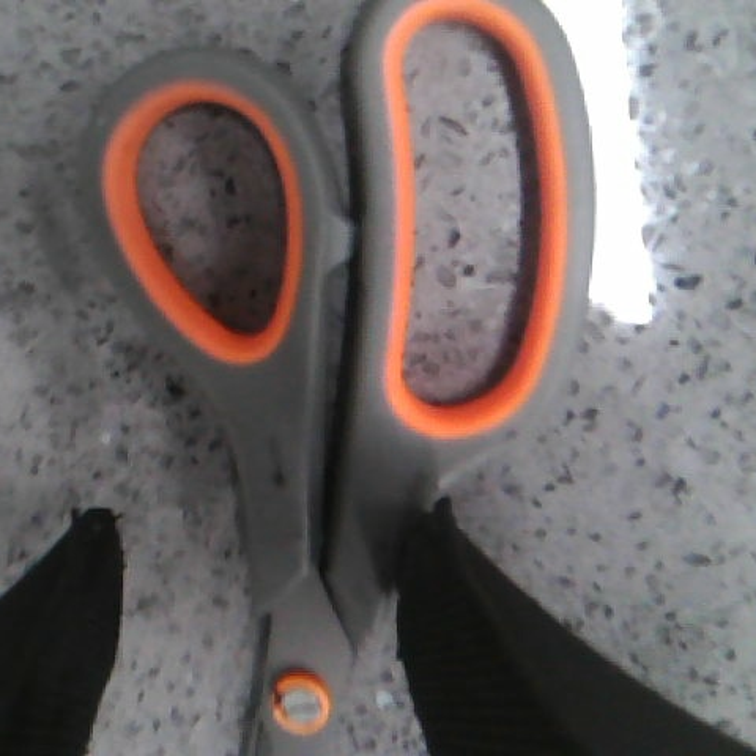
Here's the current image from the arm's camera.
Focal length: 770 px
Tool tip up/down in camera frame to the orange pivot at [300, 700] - down
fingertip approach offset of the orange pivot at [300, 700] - 0.9 centimetres
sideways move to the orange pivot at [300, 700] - right by 0.7 centimetres
